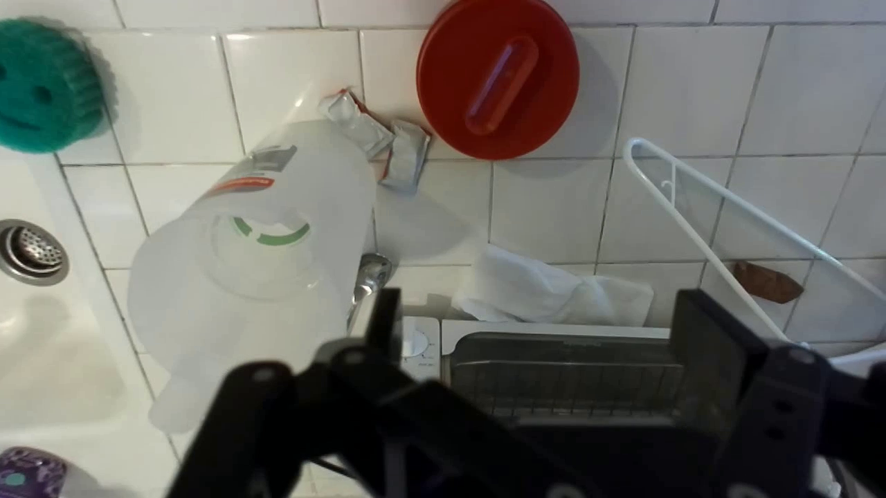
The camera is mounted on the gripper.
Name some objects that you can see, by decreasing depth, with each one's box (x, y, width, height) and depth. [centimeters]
white sink: [0, 160, 127, 276], 74.4 cm
brown wrapper: [733, 261, 71, 43], 51.8 cm
white paper towel: [452, 245, 201, 81], 51.4 cm
metal spoon: [347, 253, 47, 82], 50.4 cm
small foil packet: [379, 120, 52, 72], 44.5 cm
small foil packet: [318, 89, 76, 70], 43.2 cm
translucent plastic pitcher: [128, 121, 246, 312], 42.5 cm
green smiley sponge: [0, 19, 103, 134], 40.5 cm
red plastic lid: [417, 0, 162, 160], 35.9 cm

